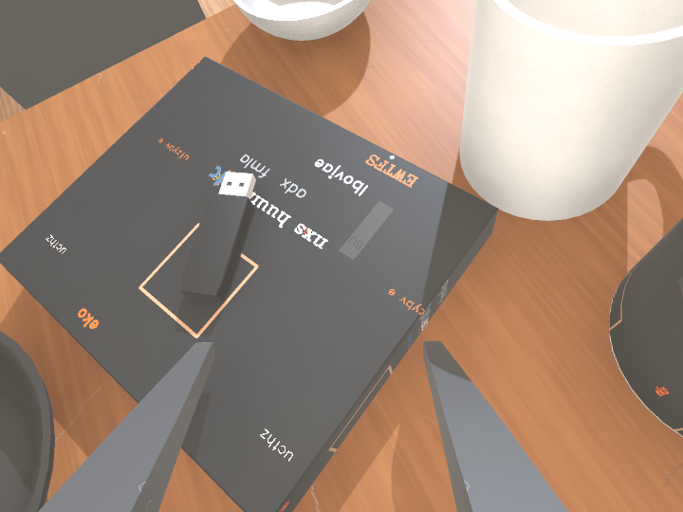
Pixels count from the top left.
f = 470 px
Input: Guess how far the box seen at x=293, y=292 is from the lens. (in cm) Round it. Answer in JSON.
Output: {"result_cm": 17}
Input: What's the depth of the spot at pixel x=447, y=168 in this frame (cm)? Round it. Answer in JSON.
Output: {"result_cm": 21}
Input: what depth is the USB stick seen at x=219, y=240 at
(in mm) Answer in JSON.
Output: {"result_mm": 175}
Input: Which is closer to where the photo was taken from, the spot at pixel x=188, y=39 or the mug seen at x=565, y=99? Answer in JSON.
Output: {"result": "mug seen at x=565, y=99"}
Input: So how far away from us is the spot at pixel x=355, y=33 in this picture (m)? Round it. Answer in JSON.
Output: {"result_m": 0.25}
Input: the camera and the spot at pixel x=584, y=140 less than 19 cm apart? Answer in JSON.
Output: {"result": true}
